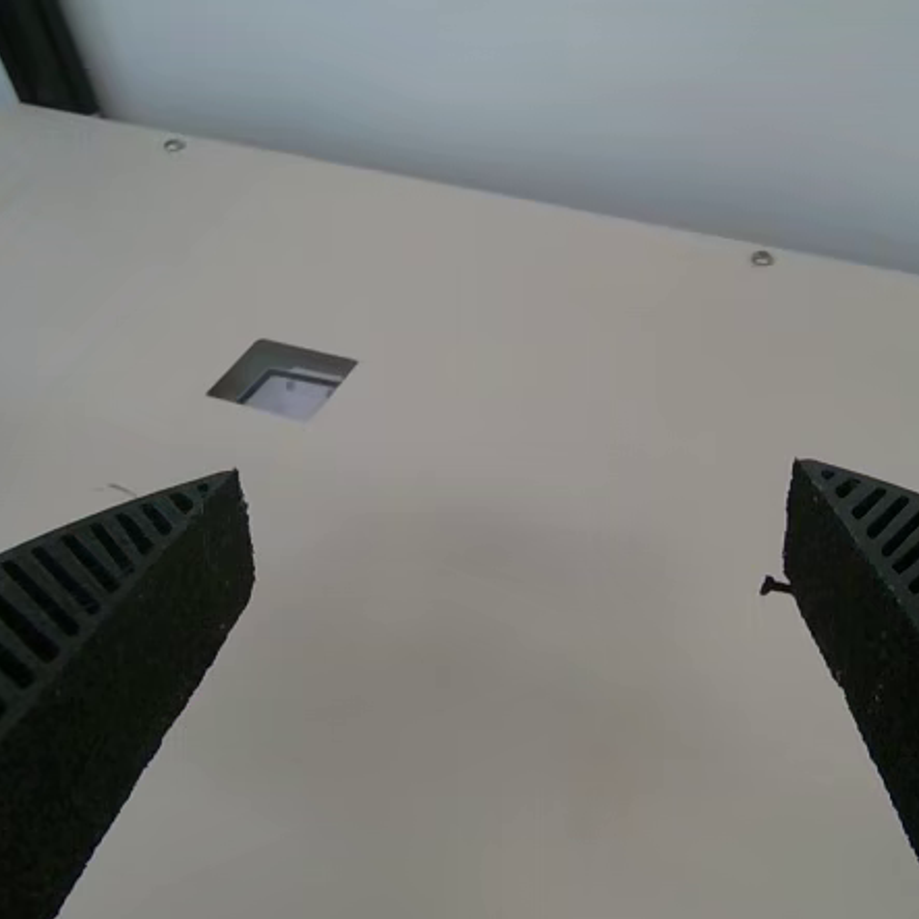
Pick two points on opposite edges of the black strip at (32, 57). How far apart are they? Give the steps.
Real size ≈ 5.7 cm
Opposite edges: (7, 68), (73, 42)
Size in pixels = √((73 − 7)² + (68 − 42)²) = 71 px
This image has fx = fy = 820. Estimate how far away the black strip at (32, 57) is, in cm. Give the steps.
Depth = focal length × real size ÷ size in pixels = 820 × 5.7 ÷ 71 = 65.8 cm
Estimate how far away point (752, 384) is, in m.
0.44
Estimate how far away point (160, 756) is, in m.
0.29
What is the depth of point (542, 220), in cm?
54.8
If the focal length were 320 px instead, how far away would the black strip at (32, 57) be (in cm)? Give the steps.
Depth = focal length × real size ÷ size in pixels = 320 × 5.7 ÷ 71 = 25.7 cm
